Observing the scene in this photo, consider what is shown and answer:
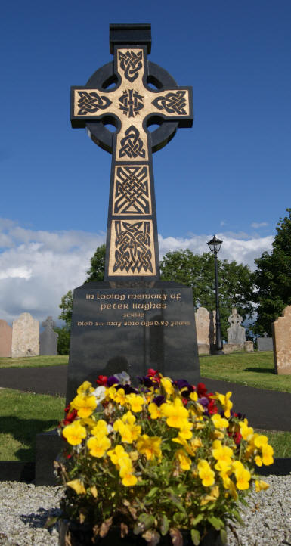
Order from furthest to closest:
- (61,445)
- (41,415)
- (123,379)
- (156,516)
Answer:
(41,415), (61,445), (123,379), (156,516)

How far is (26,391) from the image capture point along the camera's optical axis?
1005cm

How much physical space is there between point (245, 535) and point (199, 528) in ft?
4.92

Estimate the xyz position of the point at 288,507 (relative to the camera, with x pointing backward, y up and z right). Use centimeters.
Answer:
(-369, -211, 129)

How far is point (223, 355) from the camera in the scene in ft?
66.1

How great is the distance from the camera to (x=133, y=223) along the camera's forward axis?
548 cm

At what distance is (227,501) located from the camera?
6.46ft

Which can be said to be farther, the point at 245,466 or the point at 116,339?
the point at 116,339

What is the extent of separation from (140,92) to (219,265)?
47.7 metres

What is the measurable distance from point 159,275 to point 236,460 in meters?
3.37

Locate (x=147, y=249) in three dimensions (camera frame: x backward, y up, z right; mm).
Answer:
(-5395, 304, 20)

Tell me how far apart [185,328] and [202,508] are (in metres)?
2.95

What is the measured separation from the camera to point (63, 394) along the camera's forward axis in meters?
9.67

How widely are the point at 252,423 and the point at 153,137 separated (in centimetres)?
484

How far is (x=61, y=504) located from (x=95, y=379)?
2472 mm

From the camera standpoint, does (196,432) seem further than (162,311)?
No

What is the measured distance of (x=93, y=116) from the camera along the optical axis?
5891mm

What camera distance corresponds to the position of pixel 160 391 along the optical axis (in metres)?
2.33

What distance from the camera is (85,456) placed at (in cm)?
199

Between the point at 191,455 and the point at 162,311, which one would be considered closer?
the point at 191,455

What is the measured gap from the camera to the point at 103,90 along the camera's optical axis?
19.7 feet

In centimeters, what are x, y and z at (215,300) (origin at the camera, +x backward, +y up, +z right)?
(-4925, -333, 838)

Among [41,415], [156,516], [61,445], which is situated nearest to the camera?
[156,516]
